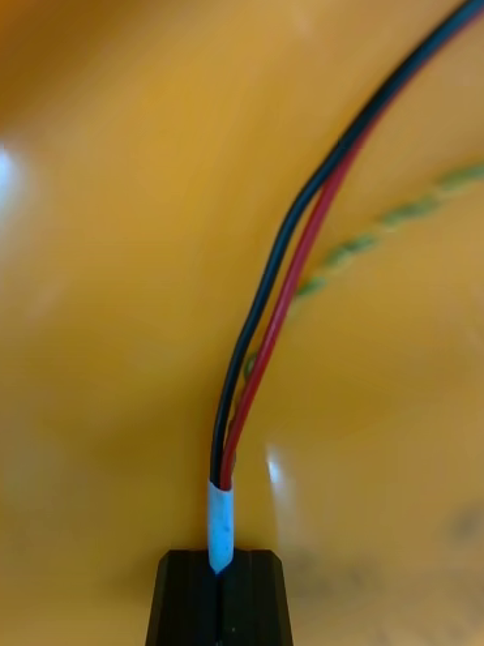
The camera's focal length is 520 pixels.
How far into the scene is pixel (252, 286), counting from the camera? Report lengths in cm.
8 cm

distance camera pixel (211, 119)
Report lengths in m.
0.07 m

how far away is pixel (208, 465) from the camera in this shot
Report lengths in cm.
9 cm

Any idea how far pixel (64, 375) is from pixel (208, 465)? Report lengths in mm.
30 mm

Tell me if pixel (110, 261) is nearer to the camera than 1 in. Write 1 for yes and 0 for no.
0

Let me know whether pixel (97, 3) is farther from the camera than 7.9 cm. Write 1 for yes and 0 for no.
0

